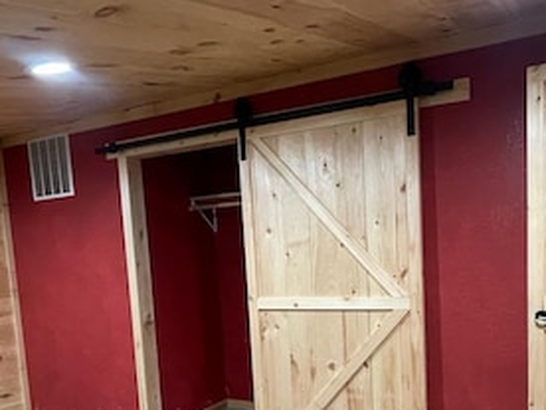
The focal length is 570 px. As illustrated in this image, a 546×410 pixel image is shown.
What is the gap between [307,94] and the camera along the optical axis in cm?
325

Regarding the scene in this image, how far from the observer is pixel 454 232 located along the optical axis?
109 inches

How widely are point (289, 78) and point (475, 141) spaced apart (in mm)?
1084

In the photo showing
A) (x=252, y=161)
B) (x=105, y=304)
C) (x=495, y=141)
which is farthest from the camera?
(x=105, y=304)

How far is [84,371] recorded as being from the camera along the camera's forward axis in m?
4.22

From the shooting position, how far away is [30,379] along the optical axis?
454cm

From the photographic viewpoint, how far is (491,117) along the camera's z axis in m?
2.70

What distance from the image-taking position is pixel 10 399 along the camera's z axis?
4.46 metres

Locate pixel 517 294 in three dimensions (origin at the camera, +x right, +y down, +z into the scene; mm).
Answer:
(1162, 422, 2573)

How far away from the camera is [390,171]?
115 inches

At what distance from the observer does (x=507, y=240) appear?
262 cm

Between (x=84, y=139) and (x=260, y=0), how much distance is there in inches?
96.0

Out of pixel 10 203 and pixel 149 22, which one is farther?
pixel 10 203

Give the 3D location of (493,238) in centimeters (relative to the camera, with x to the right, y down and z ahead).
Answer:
(106, 17, 266)

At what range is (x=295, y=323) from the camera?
10.6 ft

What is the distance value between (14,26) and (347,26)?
1.25 metres

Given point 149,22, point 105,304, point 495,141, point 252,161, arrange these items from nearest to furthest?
point 149,22 → point 495,141 → point 252,161 → point 105,304

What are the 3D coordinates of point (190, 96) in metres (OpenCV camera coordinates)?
(-0.46, -0.61, 3.65)

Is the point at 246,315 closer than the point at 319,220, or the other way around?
the point at 319,220

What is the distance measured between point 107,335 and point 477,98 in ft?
9.54

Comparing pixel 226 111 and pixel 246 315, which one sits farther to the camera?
pixel 246 315

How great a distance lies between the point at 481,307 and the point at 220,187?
2.53m

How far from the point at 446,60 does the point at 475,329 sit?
51.3 inches
